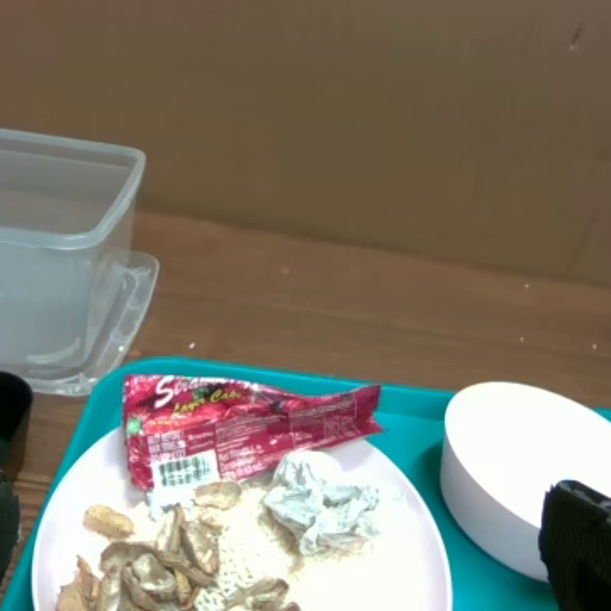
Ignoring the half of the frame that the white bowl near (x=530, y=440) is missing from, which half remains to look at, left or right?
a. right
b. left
a. right

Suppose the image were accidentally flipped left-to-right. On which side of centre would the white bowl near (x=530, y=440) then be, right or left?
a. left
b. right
a. left

